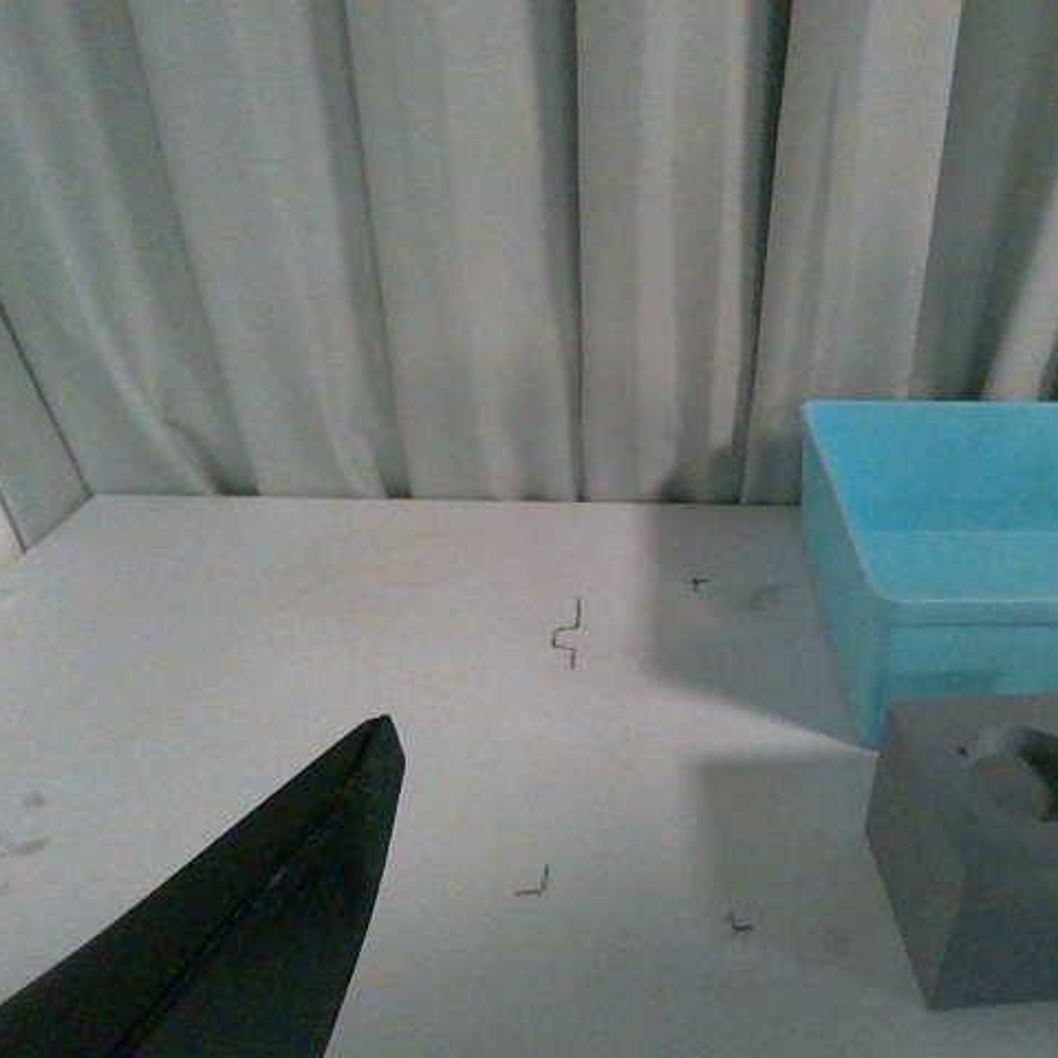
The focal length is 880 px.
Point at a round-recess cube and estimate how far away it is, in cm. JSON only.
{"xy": [1026, 871], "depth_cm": 29.9}
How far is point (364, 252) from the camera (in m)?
0.576
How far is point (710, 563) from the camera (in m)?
0.612
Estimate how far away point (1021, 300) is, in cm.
58.8
